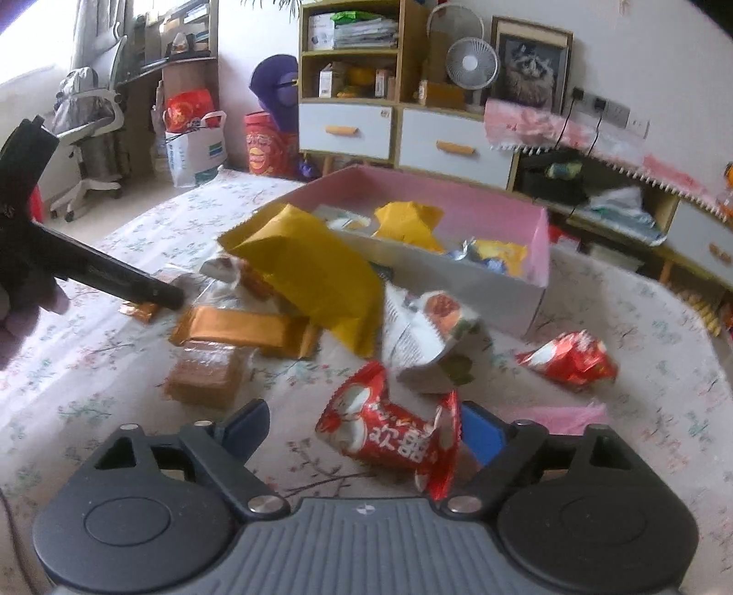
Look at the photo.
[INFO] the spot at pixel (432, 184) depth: 39 centimeters
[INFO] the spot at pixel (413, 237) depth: 26 centimeters
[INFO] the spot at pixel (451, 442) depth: 14 centimeters
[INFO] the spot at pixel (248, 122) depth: 121 centimeters
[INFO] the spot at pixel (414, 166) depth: 102 centimeters
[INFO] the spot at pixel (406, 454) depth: 14 centimeters
